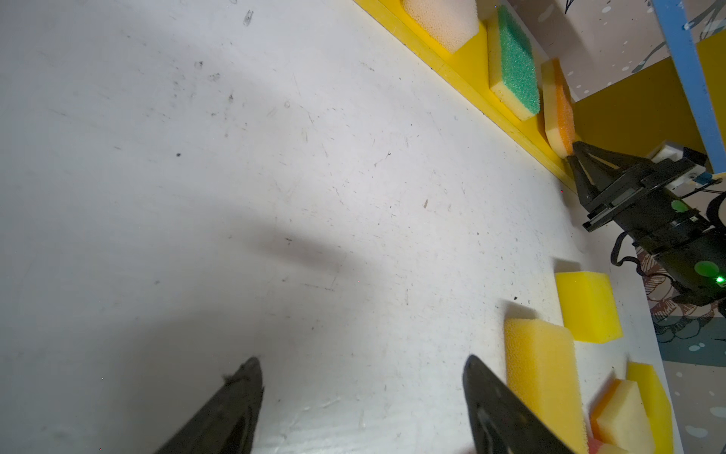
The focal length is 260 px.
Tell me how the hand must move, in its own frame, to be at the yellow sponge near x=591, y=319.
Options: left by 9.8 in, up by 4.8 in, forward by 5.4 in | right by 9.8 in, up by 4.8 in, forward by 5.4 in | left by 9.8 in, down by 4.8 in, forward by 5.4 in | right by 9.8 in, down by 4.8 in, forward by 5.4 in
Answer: right by 9.8 in, down by 4.8 in, forward by 5.4 in
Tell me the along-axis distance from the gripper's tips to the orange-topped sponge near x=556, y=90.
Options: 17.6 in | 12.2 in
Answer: 12.2 in
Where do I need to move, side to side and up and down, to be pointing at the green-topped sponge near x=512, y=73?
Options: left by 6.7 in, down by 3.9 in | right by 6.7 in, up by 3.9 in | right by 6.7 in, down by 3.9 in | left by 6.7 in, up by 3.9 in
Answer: right by 6.7 in, up by 3.9 in
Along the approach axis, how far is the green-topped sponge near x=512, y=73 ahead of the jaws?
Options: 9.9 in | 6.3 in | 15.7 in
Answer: 9.9 in
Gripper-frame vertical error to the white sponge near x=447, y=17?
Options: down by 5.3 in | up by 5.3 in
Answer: up by 5.3 in
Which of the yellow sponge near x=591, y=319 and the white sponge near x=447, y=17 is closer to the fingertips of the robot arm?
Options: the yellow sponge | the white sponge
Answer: the white sponge
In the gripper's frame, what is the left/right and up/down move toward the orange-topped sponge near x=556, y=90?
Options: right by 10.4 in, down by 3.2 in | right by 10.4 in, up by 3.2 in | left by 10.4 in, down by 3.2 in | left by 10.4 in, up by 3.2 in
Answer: right by 10.4 in, up by 3.2 in
